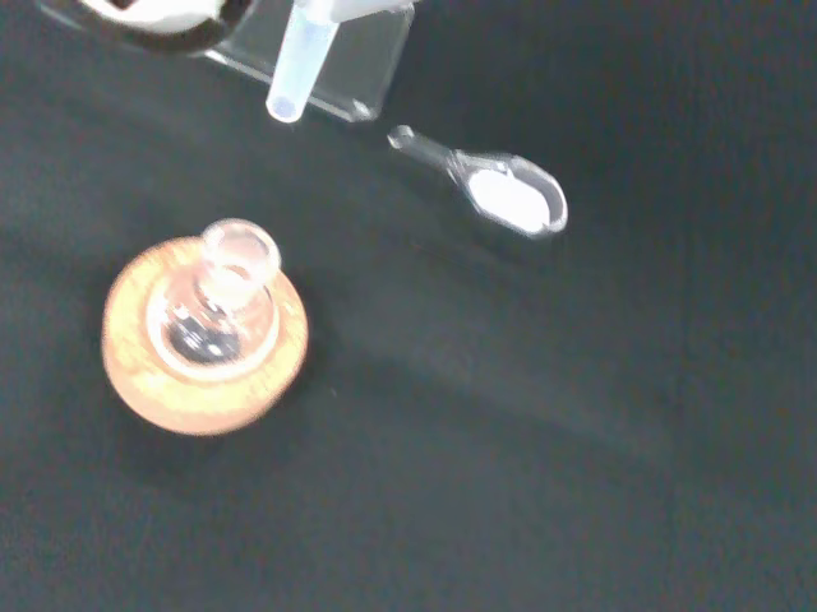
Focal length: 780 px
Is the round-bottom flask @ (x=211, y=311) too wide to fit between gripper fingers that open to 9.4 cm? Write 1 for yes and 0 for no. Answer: 0
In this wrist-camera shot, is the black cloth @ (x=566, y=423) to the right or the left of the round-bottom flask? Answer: Right.
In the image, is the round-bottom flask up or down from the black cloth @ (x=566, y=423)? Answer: Up.
